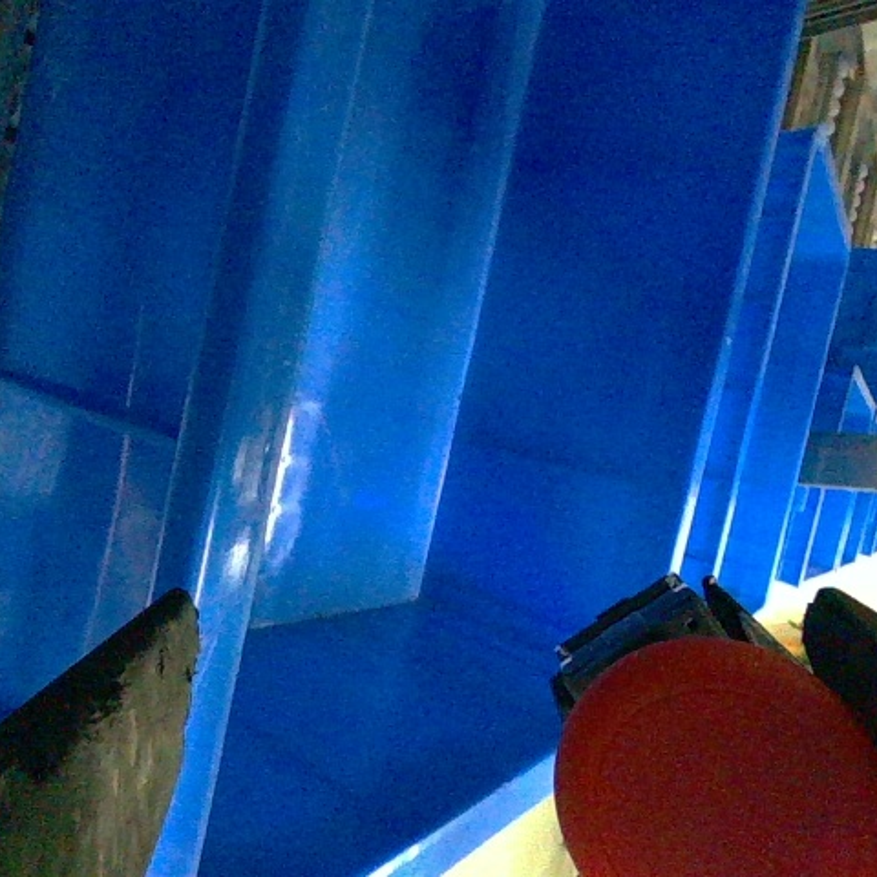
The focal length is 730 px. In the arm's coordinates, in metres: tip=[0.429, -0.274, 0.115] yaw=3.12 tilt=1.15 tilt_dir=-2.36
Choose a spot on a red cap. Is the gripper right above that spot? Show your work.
Red cap: at (713, 759)
Going straight down, the gripper lands at: (225, 596)
Offset right in the picture ~ -0.010 m (measured in the arm's xy plane; from this camera angle, the point appears right of the landing spot)
Offset up in the picture ~ -0.015 m
Picture right, in the arm's axes = (cos(yaw), sin(yaw)) = (cos(3.12), sin(3.12)) = (-1.000, 0.022)
Picture up, in the arm's axes = (-sin(yaw), cos(yaw)) = (-0.022, -1.000)
Move = offset right * picture right + offset up * picture up = -0.010 * (-1.000, 0.022) + (-0.015) * (-0.022, -1.000) = (0.010, 0.015) m
Target = tip + move = (0.429, -0.274) + (0.010, 0.015) = (0.439, -0.259) m
Distance to move = sqrt(0.010**2 + 0.015**2) = 0.018 m
Lined up (within 0.02 m)? 0.018 < 0.02, so yes
